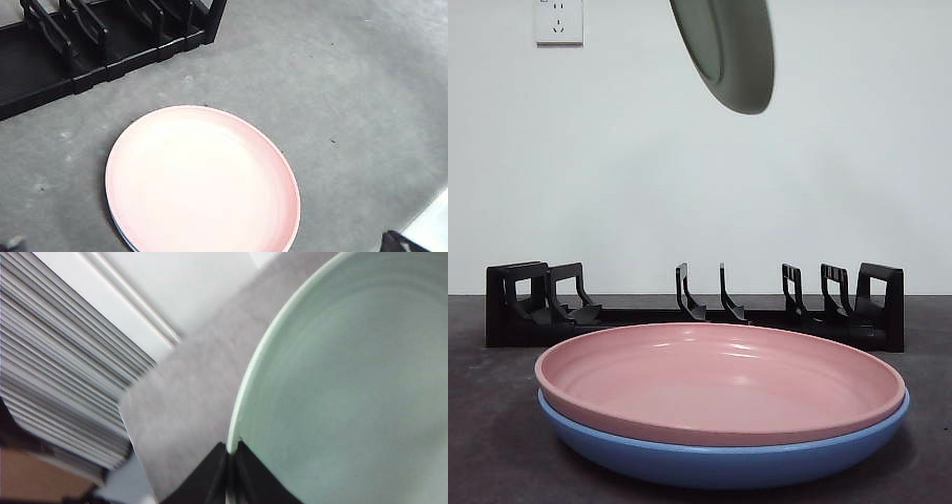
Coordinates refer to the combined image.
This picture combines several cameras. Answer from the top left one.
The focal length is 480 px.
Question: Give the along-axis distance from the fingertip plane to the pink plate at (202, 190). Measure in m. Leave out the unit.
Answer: 0.35

